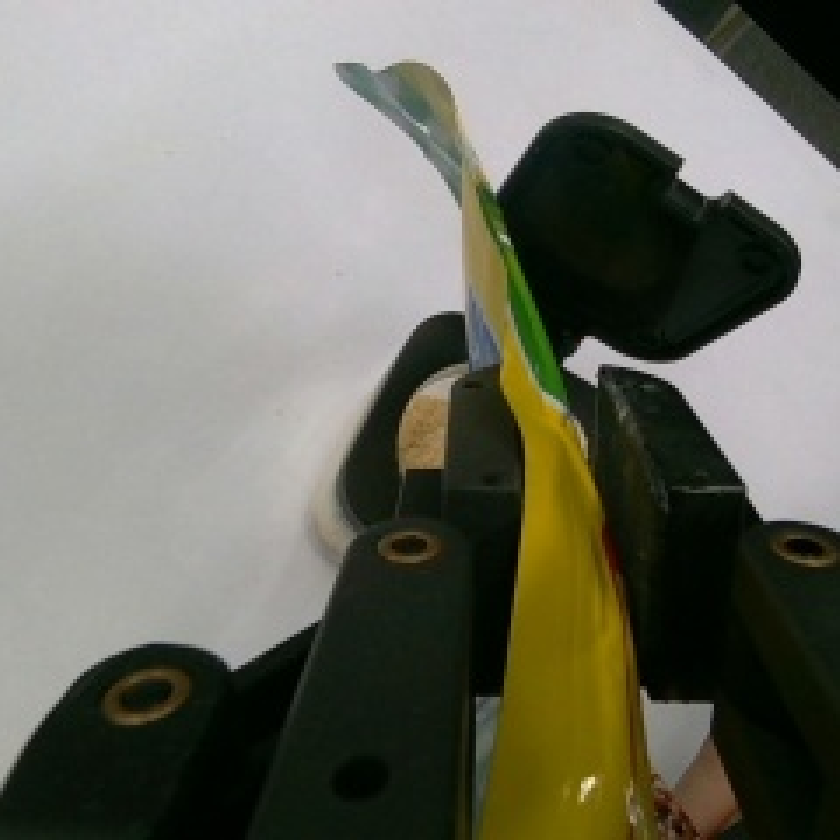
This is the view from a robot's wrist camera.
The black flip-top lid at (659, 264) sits 20 cm from the camera.
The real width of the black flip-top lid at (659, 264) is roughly 7 cm.
